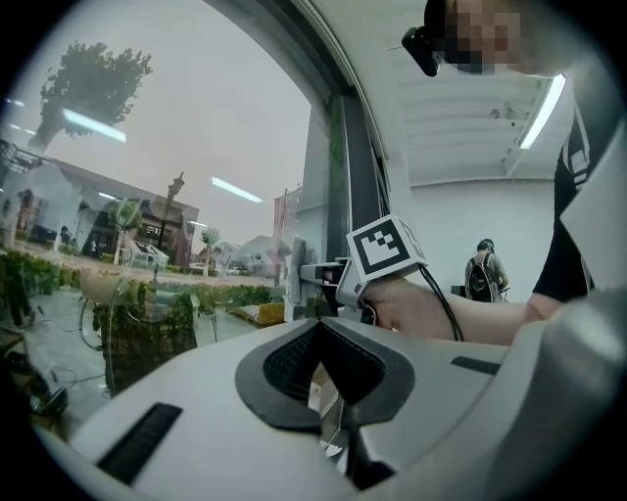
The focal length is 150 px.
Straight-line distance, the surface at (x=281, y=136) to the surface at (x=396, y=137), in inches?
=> Roughly 56 inches.
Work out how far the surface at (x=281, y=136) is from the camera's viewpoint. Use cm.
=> Roughly 55 centimetres.
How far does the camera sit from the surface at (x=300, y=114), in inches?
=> Roughly 25 inches.
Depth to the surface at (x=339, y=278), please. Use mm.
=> Roughly 207 millimetres.
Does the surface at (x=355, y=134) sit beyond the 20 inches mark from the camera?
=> Yes.
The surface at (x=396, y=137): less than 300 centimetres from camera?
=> Yes.
